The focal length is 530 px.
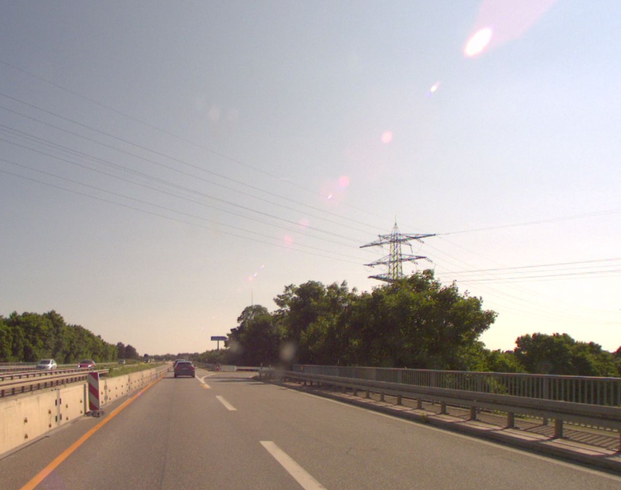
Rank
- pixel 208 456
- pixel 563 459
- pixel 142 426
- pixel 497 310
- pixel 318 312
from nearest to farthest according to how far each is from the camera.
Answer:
pixel 208 456 < pixel 563 459 < pixel 142 426 < pixel 497 310 < pixel 318 312

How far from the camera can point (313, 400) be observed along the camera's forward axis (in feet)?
60.2

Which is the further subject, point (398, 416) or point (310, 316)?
point (310, 316)

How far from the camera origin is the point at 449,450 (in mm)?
8753

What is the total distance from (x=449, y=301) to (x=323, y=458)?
70.4 feet

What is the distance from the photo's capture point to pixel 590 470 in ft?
24.5

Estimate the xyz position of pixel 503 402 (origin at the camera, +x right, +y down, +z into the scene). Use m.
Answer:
(3.61, 3.03, 11.09)

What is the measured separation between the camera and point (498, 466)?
25.1 ft

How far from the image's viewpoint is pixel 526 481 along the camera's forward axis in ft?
22.1

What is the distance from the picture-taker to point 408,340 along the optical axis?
1094 inches

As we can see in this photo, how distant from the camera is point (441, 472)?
710 cm

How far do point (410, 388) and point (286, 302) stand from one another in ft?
120

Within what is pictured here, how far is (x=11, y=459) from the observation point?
6893 mm

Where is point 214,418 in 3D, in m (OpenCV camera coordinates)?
(-2.35, 4.23, 12.88)

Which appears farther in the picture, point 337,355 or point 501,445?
point 337,355

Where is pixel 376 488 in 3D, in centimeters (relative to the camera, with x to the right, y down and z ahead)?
(77, 276, 615)

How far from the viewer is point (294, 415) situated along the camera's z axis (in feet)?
44.7

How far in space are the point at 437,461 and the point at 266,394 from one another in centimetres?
1451

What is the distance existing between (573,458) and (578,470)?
2.92ft

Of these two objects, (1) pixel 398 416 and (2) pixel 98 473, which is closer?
(2) pixel 98 473

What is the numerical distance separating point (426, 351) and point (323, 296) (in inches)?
705

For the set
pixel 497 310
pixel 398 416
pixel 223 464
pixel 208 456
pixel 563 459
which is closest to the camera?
pixel 223 464

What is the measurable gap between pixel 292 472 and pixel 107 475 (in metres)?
2.43
